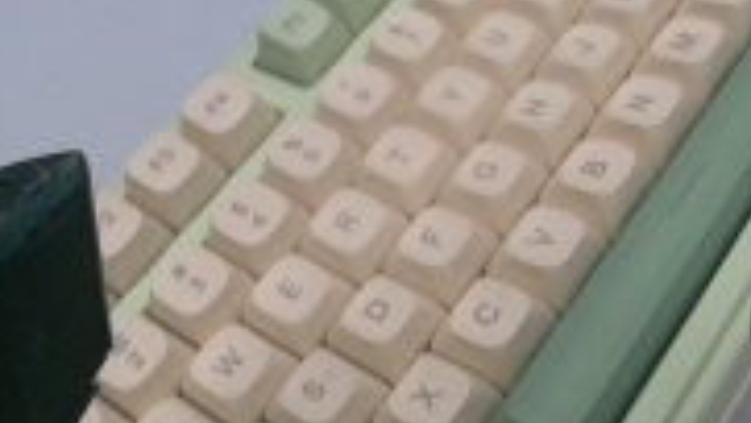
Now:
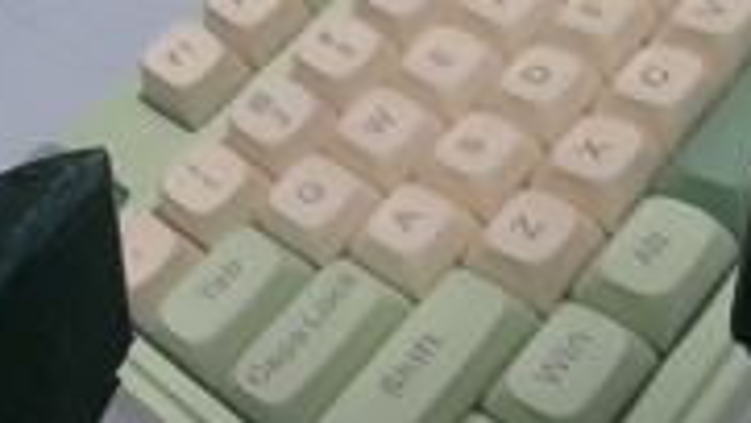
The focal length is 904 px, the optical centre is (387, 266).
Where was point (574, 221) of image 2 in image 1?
out of view
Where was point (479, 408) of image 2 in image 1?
out of view
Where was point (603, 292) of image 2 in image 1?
out of view
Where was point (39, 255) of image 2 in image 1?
on the gripper
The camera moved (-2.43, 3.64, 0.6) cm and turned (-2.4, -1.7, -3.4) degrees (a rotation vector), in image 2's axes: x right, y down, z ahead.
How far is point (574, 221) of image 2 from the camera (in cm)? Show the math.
Same point in image 1: out of view, so can't triangulate
Estimated depth ≈ 14.6 cm
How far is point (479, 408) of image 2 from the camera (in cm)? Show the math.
Same point in image 1: out of view, so can't triangulate
Estimated depth ≈ 13.9 cm
